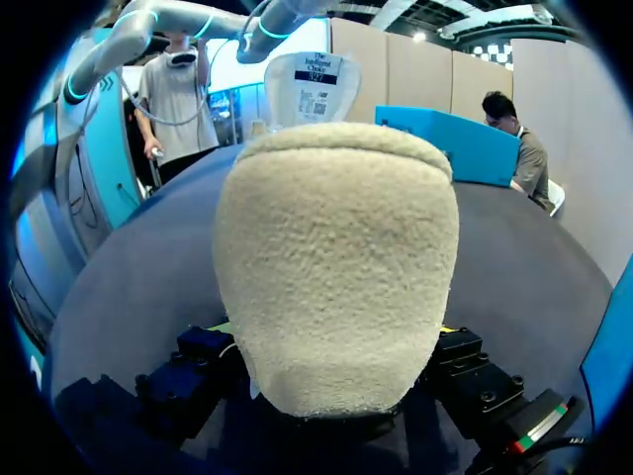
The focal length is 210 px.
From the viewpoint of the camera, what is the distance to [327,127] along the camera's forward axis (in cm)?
4.5

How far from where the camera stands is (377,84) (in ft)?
5.019

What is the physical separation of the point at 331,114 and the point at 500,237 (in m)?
0.258

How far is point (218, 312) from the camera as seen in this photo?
0.138m

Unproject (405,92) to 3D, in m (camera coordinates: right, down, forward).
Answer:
(0.757, -1.538, 1.616)

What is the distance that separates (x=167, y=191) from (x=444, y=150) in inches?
24.57

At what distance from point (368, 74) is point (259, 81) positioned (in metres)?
0.989

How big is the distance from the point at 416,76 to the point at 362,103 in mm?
737

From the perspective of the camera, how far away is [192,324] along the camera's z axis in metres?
0.127

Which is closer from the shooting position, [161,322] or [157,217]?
[161,322]

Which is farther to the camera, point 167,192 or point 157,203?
point 167,192

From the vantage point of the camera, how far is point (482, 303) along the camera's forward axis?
138mm

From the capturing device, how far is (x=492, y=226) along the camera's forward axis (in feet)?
0.772

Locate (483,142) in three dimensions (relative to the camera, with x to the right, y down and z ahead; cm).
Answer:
(32.9, -21.7, 32.2)

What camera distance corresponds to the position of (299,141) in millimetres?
45

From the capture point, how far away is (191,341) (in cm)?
6.0

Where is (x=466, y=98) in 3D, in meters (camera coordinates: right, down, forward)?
(1.555, -1.664, 1.570)

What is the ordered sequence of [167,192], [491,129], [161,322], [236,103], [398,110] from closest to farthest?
[161,322] → [491,129] → [167,192] → [398,110] → [236,103]

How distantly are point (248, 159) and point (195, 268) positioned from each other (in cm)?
17.9

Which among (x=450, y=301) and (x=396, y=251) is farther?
(x=450, y=301)

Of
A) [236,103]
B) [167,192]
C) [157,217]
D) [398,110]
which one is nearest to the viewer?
[157,217]

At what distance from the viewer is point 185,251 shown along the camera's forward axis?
198 millimetres

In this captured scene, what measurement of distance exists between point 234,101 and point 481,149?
2.093 meters
